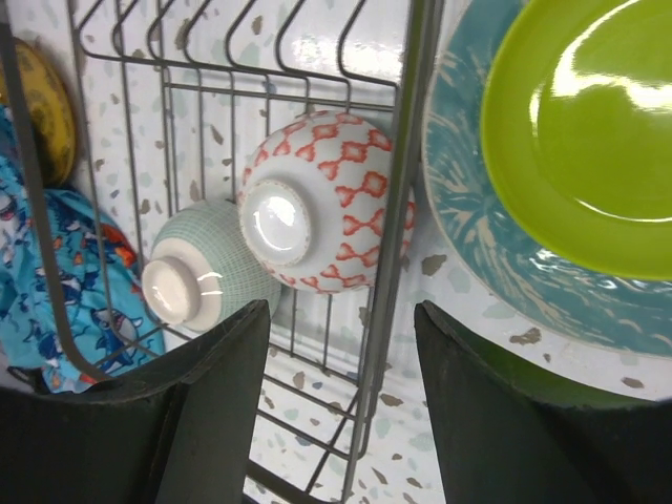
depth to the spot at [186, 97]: 0.335 m
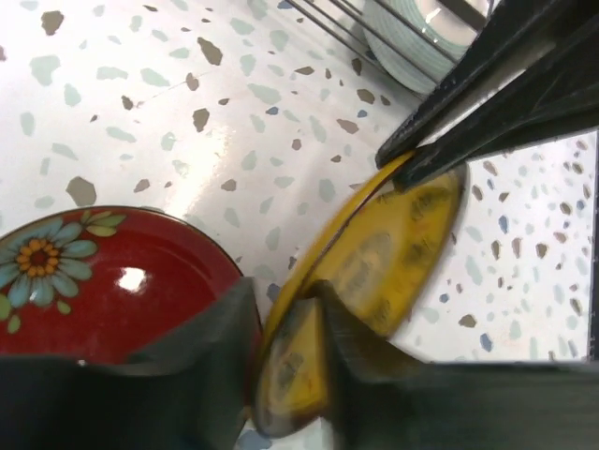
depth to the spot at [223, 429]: 0.080 m
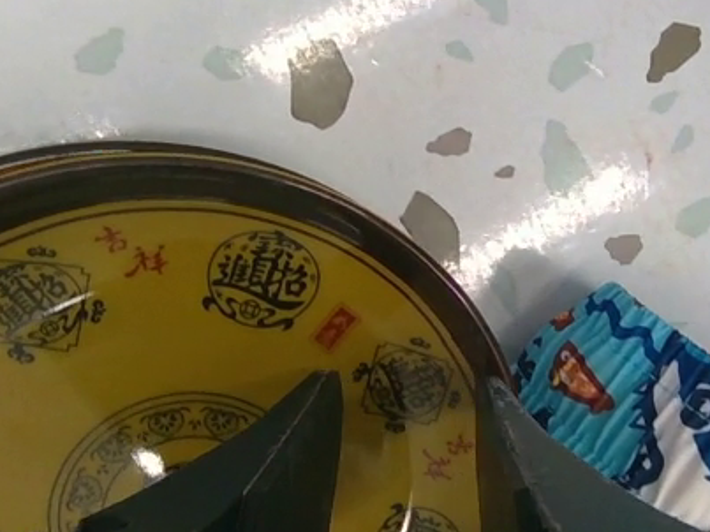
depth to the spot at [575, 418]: 0.143 m
